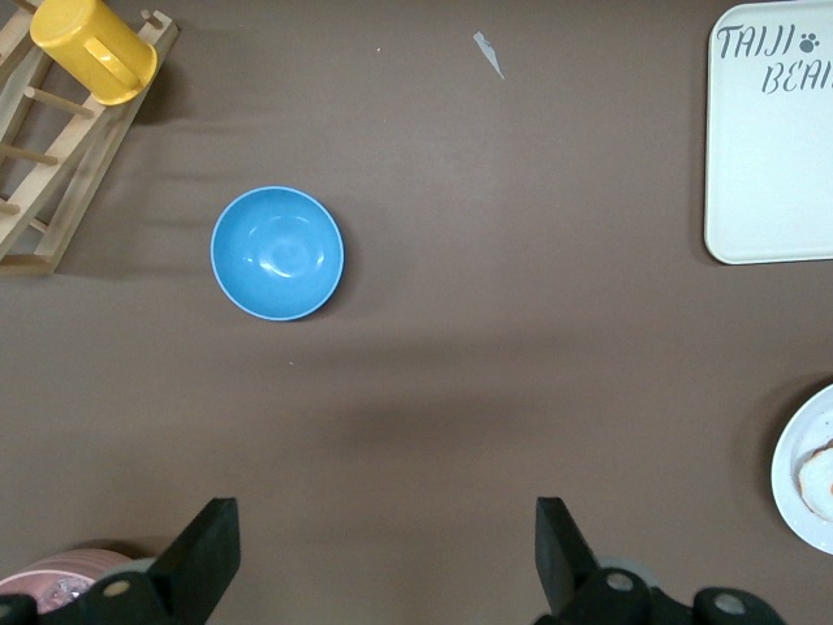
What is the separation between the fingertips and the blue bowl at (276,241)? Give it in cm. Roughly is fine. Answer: 43 cm
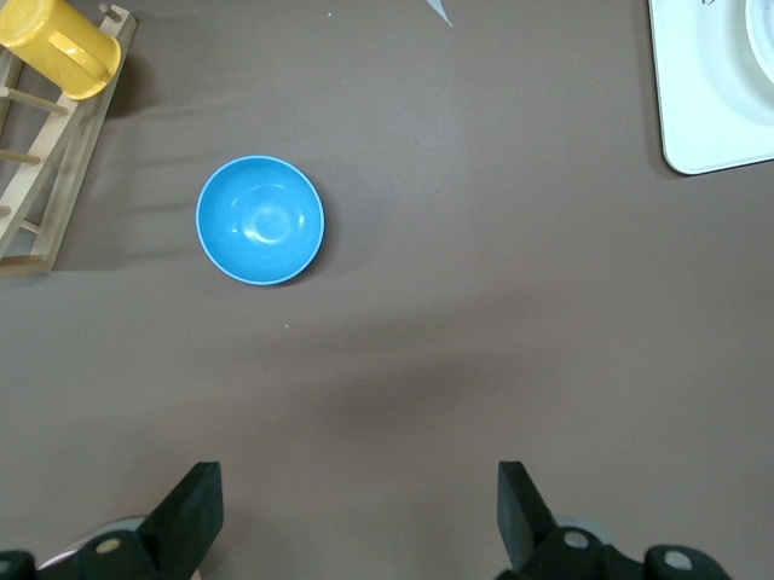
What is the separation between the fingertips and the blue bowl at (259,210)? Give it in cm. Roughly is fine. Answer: 41 cm
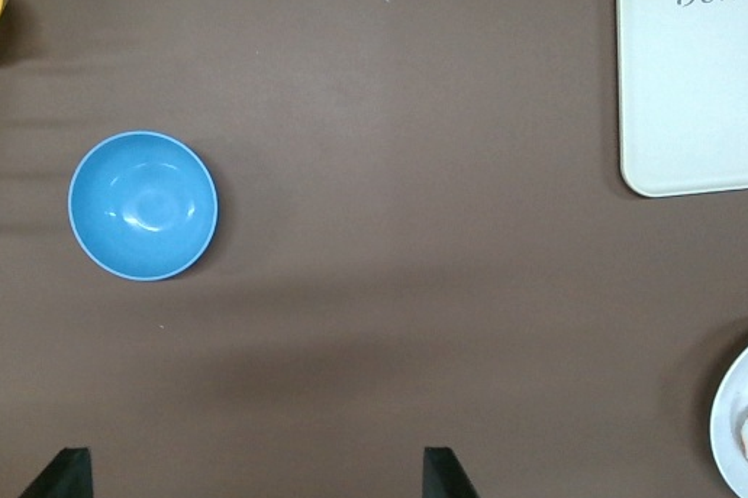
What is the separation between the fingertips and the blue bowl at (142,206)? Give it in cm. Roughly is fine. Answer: 41 cm
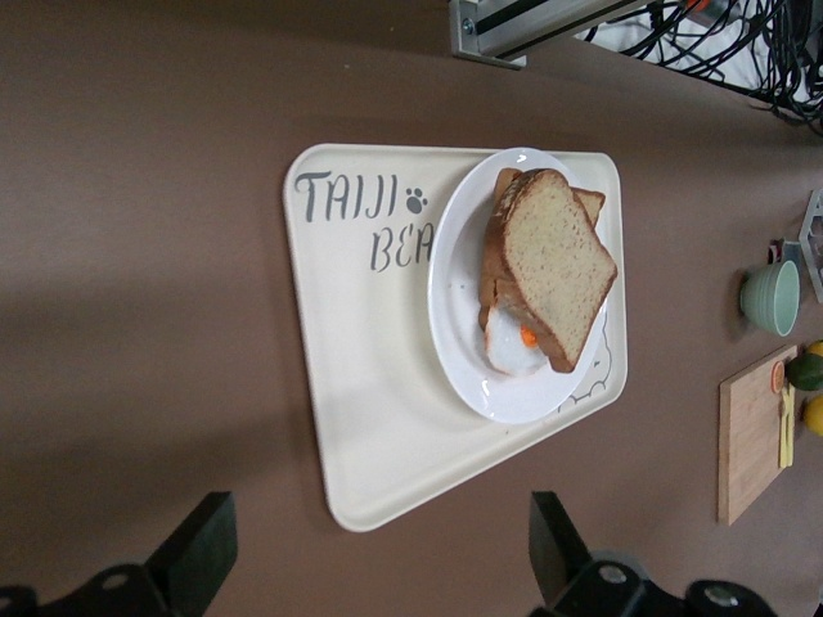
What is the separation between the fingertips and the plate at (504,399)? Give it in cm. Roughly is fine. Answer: 29 cm
